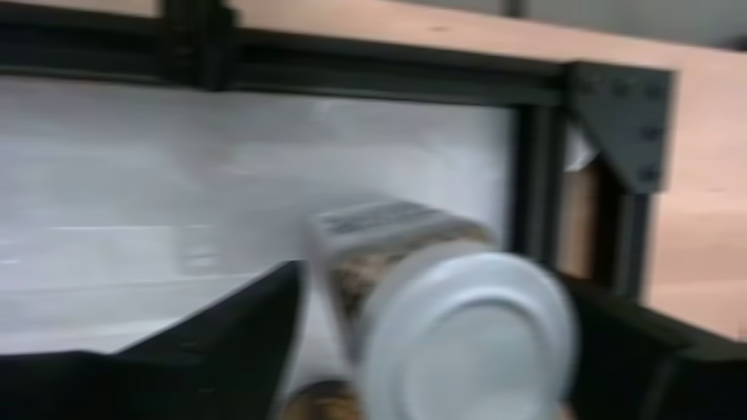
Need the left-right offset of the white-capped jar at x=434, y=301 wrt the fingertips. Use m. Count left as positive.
-0.002
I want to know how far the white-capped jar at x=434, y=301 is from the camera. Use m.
0.084
